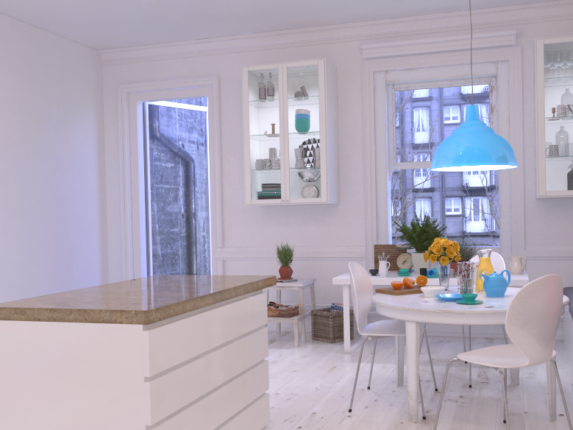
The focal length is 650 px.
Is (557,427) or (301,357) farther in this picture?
(301,357)

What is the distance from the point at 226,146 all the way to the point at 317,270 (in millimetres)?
1563

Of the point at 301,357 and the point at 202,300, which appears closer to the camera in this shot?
the point at 202,300

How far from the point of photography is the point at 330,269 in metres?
6.31

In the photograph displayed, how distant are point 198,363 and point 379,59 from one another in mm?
4390

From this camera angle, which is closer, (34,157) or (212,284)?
(212,284)

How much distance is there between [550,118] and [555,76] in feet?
1.12

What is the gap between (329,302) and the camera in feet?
20.7

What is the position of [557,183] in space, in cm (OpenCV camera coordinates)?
(223, -26, 525)

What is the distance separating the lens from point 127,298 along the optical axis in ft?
7.93

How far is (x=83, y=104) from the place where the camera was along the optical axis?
682 centimetres

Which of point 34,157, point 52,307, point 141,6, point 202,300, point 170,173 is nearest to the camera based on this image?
point 52,307

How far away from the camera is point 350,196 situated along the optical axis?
624cm

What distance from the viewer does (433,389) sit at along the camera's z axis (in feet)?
13.5

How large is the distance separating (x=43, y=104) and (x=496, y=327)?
184 inches

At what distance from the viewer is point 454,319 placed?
10.9 feet

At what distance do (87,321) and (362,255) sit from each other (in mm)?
4245

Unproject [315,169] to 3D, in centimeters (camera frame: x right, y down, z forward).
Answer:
(27, -41, 594)

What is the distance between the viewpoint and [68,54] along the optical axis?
6.63m

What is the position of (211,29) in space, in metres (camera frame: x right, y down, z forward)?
(-0.72, -1.77, 6.34)

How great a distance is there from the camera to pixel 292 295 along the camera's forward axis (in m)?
6.44

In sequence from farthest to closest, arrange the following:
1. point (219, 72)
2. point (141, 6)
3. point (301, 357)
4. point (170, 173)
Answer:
point (170, 173) > point (219, 72) > point (141, 6) > point (301, 357)

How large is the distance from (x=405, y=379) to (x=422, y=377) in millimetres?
134
